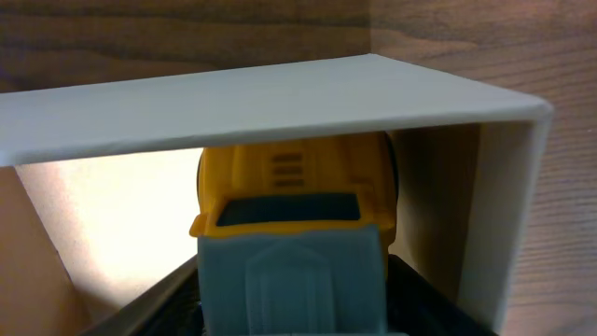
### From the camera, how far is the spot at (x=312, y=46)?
134 millimeters

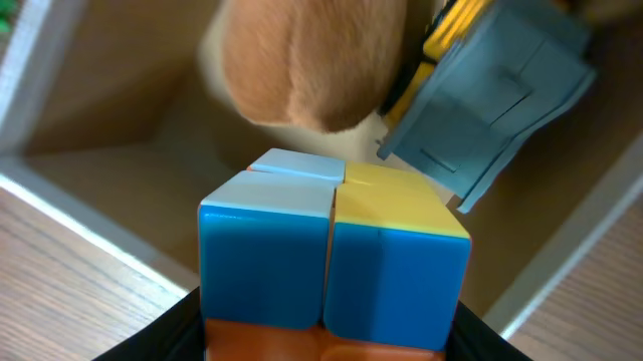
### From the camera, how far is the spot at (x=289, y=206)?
62 millimeters

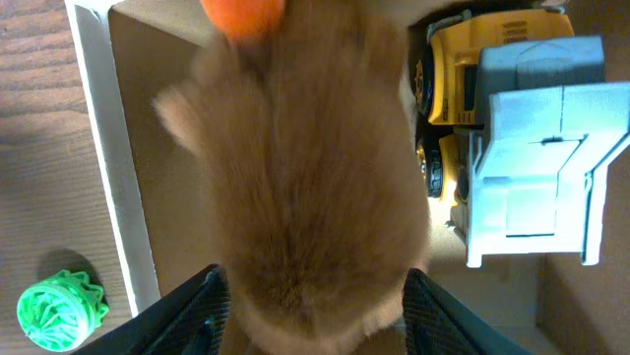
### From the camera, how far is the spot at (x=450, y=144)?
146 millimeters

